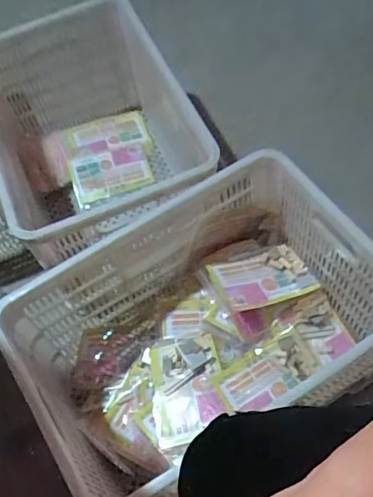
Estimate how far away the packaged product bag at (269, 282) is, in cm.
104.3
